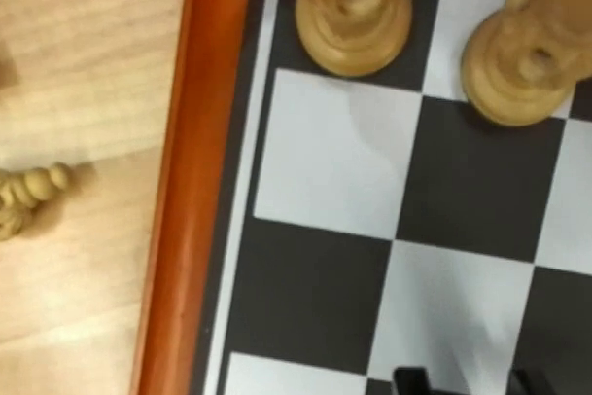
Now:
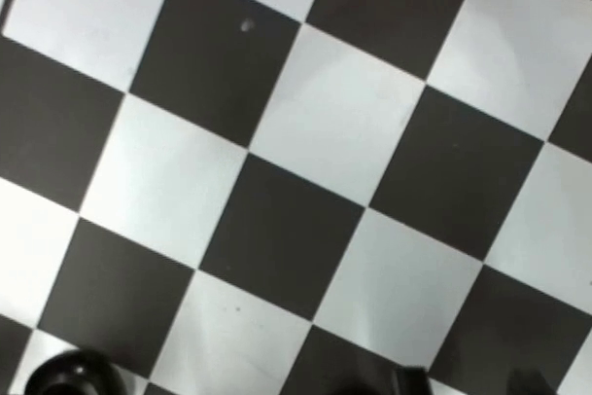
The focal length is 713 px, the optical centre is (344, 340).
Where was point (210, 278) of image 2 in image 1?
out of view
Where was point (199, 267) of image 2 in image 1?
out of view
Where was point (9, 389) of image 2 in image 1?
out of view
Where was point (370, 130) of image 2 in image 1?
out of view
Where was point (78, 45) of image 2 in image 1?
out of view
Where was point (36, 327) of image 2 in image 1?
out of view
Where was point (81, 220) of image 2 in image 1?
out of view
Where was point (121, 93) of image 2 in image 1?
out of view
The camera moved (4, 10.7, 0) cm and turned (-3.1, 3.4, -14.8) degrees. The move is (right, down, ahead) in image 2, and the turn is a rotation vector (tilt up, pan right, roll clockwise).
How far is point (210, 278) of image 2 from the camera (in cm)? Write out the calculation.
In image 1: out of view, so can't triangulate
Depth by eye ≈ 22.2 cm
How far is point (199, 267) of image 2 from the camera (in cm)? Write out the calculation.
In image 1: out of view, so can't triangulate
Depth by eye ≈ 22.1 cm
